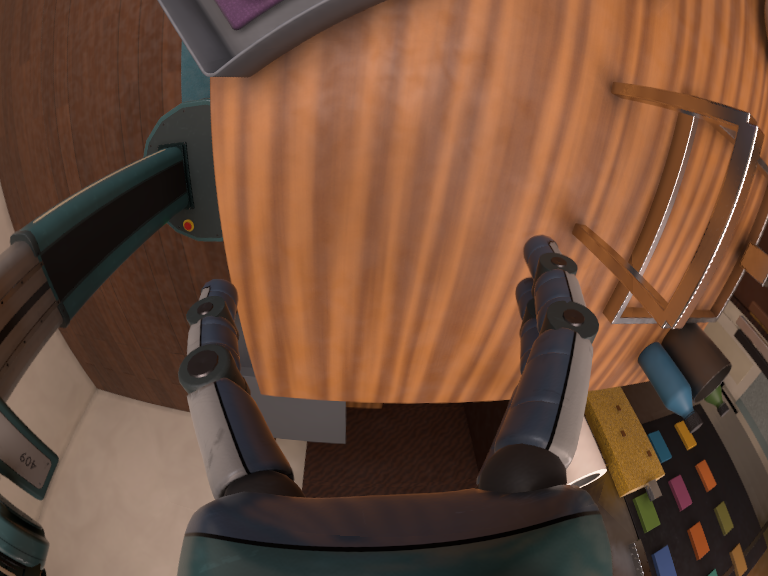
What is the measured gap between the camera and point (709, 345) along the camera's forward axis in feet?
1.31

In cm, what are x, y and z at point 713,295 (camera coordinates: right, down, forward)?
(76.7, 1.7, 45.1)

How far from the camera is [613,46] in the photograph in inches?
8.59

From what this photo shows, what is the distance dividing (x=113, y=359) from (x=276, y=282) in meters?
2.53

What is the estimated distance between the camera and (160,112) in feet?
3.13

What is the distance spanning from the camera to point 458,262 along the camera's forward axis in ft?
1.26

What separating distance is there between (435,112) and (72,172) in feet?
6.23

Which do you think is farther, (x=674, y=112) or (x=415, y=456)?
(x=415, y=456)

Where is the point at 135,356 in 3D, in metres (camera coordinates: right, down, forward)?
(-1.830, 0.504, 1.795)

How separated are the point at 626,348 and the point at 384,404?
5.724ft

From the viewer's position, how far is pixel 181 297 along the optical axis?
1506mm

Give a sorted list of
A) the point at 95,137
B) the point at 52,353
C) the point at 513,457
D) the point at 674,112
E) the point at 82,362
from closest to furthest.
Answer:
the point at 513,457, the point at 674,112, the point at 95,137, the point at 52,353, the point at 82,362

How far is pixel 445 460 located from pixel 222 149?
1958mm

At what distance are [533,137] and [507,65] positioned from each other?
85mm

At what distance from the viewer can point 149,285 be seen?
1.45m

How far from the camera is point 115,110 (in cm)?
89.8

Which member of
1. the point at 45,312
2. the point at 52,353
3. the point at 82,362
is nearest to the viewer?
the point at 45,312

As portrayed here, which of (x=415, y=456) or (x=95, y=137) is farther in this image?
(x=415, y=456)

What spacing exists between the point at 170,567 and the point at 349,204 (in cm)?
247.9

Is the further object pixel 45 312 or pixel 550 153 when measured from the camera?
pixel 45 312

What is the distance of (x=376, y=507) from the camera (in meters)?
0.04

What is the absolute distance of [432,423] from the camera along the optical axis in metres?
1.95

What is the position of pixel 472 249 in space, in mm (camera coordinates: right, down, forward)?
(108, -47, 374)
